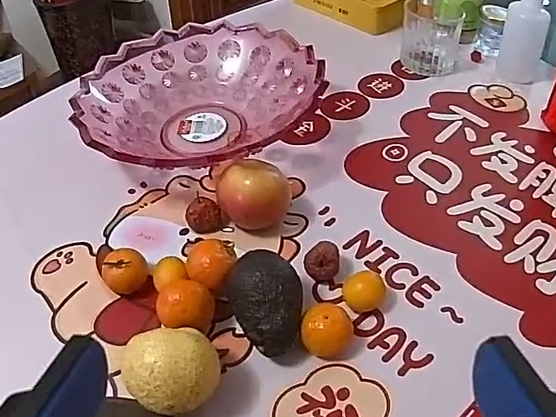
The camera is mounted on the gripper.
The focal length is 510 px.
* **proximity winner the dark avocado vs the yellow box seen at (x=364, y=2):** dark avocado
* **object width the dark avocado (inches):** 2
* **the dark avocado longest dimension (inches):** 3
